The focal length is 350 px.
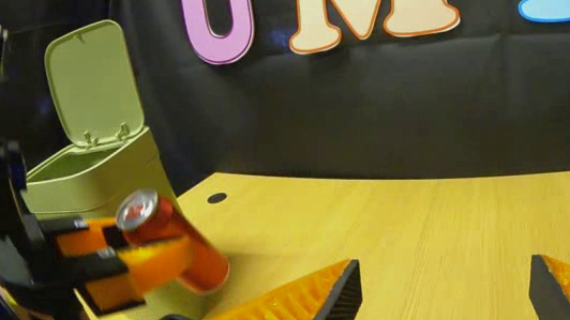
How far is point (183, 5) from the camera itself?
89.8cm

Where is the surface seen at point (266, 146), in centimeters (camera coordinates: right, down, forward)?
(-5.1, -4.0, 92.2)

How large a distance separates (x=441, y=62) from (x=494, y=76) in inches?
4.43

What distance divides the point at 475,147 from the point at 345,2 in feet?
1.495

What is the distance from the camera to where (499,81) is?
1.806 feet

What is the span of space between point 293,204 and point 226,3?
0.587 metres

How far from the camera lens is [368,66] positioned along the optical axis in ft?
2.259

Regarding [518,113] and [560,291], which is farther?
[518,113]

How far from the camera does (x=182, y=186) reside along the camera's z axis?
121.8cm

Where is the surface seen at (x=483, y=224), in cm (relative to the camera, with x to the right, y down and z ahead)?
(32.4, 13.6, 50.5)

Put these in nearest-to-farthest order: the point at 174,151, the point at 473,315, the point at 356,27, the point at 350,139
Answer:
the point at 473,315, the point at 356,27, the point at 350,139, the point at 174,151

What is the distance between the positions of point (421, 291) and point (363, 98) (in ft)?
1.552

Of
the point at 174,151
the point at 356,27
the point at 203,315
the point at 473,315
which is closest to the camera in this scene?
the point at 473,315

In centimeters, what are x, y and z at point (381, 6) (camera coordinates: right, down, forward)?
(17.8, -35.6, 62.1)

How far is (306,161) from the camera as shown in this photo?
87.7 centimetres

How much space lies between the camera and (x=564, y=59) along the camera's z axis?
18.07 inches

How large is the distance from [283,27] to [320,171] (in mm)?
407

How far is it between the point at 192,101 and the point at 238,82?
204 mm

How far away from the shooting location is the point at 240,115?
92.5 cm

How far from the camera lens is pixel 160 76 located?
1052 millimetres

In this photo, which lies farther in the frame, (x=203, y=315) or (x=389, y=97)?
(x=389, y=97)

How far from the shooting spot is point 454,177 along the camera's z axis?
68.9 cm

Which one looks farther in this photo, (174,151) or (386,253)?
(174,151)
